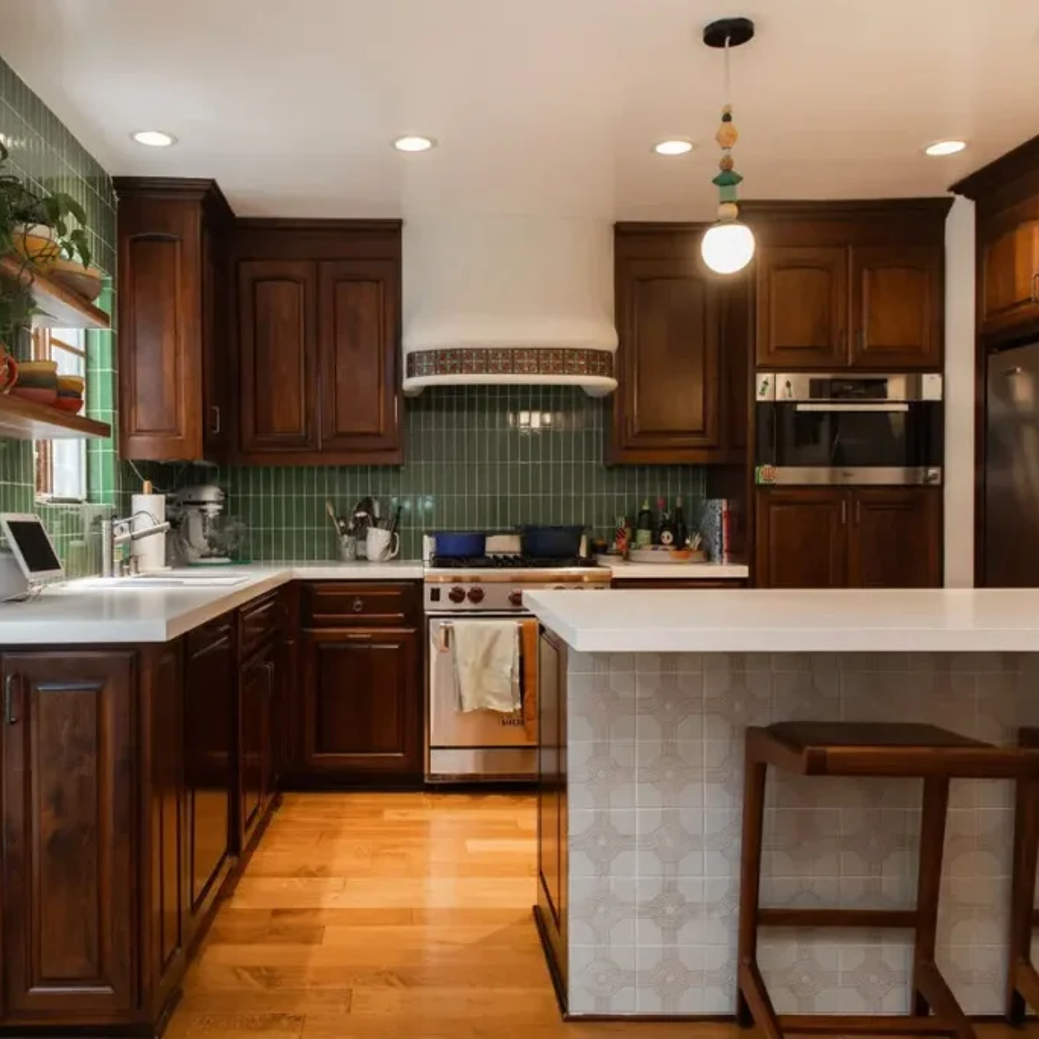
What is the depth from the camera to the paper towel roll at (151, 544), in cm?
359.0
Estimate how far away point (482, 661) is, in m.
3.729
